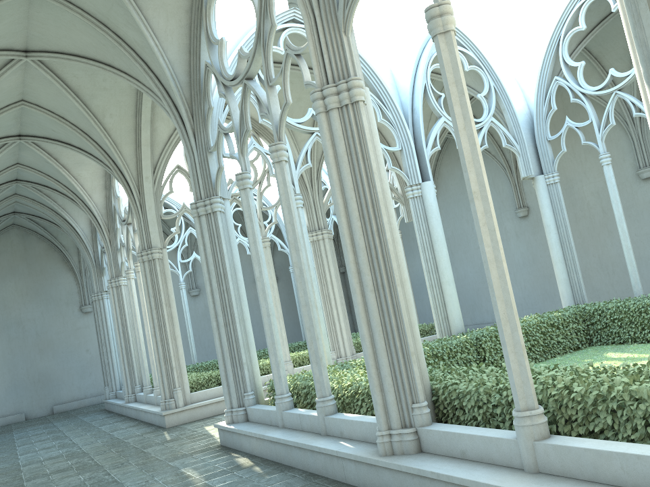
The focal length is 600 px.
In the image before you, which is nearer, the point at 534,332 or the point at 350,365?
the point at 350,365

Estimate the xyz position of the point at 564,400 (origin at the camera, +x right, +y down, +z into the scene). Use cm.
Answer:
(184, 121, 457)

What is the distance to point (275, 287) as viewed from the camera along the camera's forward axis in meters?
15.5

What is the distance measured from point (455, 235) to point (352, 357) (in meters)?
9.36

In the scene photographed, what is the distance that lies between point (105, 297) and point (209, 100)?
13204mm

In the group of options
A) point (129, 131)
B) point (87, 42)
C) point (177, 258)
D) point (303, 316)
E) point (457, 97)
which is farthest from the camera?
point (177, 258)

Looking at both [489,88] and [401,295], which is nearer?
[401,295]

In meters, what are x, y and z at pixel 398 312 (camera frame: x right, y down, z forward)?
(0.71, 0.67, 5.78)

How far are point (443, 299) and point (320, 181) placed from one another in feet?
20.1

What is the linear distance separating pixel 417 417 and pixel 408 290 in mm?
1260

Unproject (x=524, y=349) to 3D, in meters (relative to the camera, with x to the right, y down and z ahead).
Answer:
(1.50, 0.80, 4.50)

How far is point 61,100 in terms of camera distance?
13157 millimetres

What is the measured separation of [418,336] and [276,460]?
3152 millimetres

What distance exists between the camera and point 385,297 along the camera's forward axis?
584 centimetres

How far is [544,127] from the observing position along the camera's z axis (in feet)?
46.8

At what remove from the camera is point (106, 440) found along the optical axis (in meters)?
13.2

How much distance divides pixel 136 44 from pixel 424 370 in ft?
24.1

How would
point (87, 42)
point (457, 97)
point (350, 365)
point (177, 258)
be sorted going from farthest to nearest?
point (177, 258) → point (87, 42) → point (350, 365) → point (457, 97)

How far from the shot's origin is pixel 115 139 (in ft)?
44.9

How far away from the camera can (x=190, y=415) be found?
44.6 feet

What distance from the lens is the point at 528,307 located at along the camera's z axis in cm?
2072

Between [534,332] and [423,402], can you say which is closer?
[423,402]

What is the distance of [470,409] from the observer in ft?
19.0
